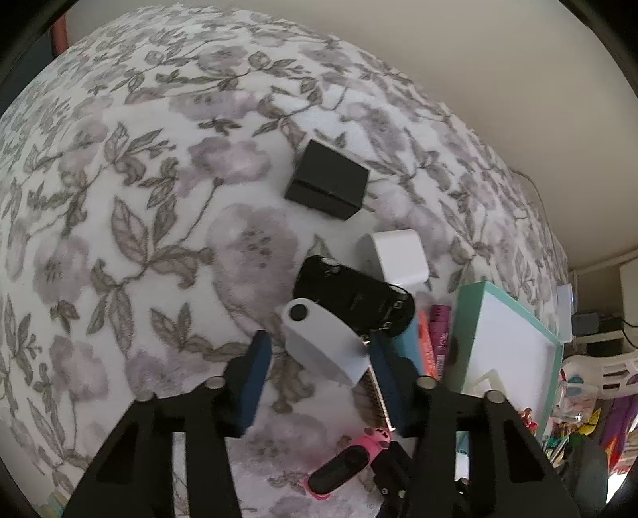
Estimate depth: the surface at column 251, row 196. Measure in inches. Answer in a sentence.
Answer: The surface at column 251, row 196 sits 6.5 in from the camera.
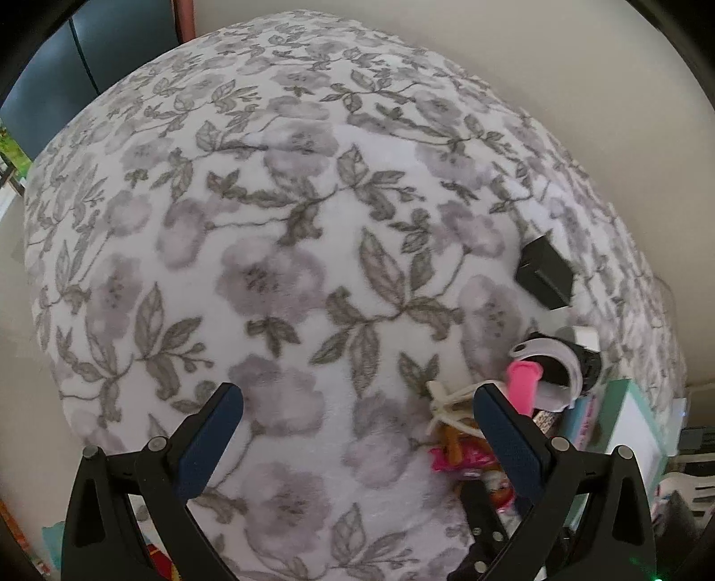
Estimate depth: the surface at column 526, row 275. Measure in inches. Answer in a sentence.
Answer: The surface at column 526, row 275 sits 7.5 in from the camera.
